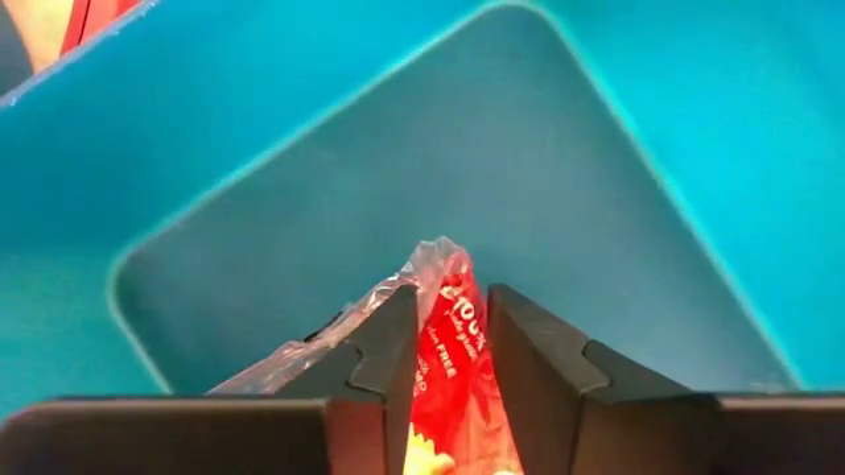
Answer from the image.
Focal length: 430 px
How far are the fingers' ends from the red-printed plastic food packet located at (454, 335)? No need to be exact.
-> 7 mm
